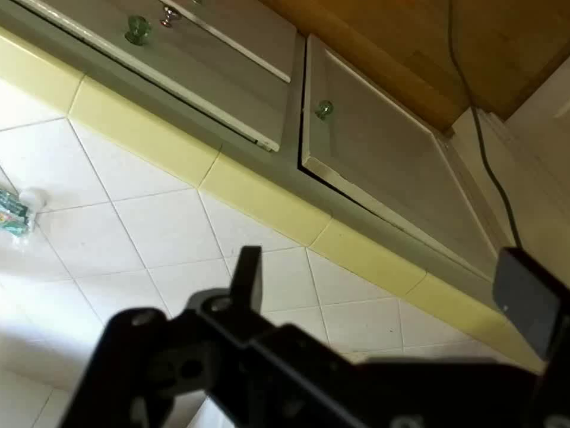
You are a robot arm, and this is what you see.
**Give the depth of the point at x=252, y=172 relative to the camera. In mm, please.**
441 mm

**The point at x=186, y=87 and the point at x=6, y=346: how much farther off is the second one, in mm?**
243 mm

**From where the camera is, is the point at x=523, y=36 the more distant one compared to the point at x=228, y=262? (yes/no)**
yes

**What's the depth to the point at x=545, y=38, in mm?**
1106 mm

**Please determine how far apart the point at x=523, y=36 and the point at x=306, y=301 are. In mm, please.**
965 mm

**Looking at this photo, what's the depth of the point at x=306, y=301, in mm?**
604 mm

